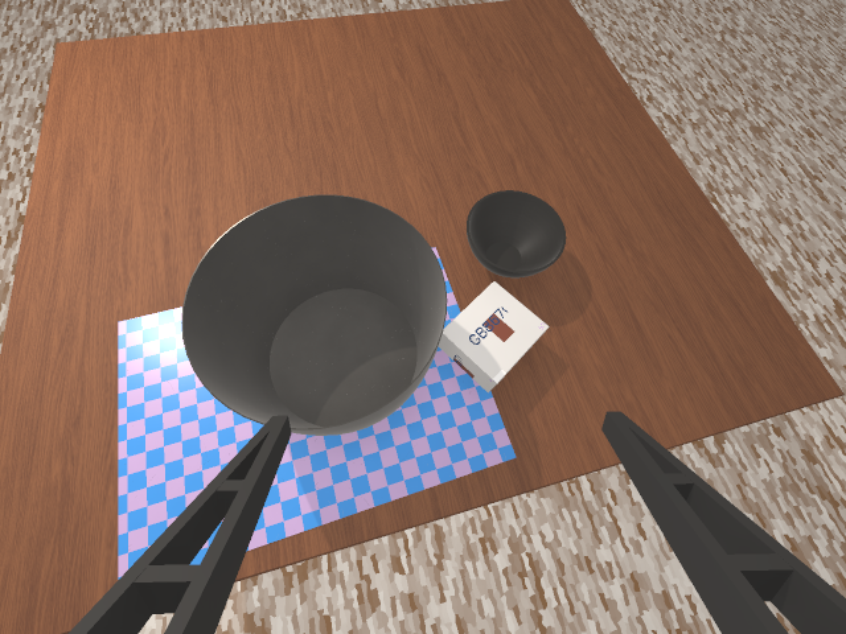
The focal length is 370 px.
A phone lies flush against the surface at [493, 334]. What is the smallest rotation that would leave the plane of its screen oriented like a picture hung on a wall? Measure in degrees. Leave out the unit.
90
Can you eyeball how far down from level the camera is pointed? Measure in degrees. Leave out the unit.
66
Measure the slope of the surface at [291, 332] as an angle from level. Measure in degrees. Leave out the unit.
0
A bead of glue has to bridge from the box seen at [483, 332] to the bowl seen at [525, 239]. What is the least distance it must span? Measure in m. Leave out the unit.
0.01
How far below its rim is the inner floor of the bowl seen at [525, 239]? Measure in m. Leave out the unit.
0.06
